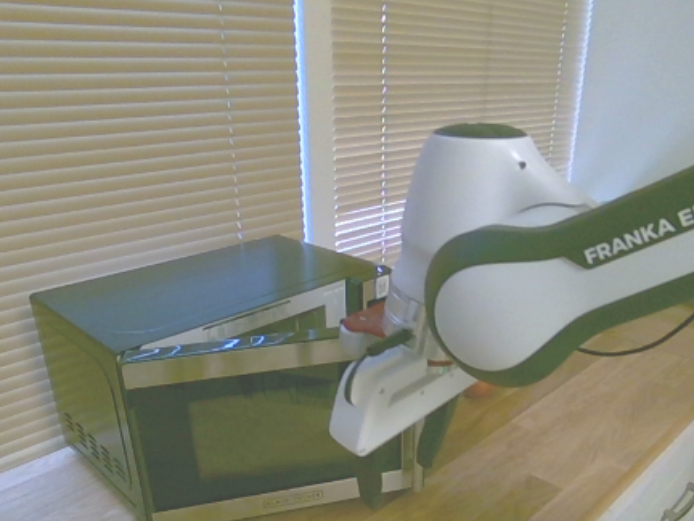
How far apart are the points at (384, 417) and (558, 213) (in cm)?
20.8
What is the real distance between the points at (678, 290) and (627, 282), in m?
0.025
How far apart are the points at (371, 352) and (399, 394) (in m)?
0.057
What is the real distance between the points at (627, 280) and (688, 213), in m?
0.043
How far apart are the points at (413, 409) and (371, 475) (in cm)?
7.7
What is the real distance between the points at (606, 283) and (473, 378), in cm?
29.2
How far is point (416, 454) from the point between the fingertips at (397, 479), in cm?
4.2
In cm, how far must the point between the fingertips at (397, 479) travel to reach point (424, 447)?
4.5
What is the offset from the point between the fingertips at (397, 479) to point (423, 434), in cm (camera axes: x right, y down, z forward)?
2.7, -4.3, 1.4
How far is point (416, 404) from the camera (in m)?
0.555
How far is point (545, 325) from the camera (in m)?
0.358
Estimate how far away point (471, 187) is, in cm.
44.7
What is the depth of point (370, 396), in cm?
49.3
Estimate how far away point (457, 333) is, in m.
0.384
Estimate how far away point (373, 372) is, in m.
0.498
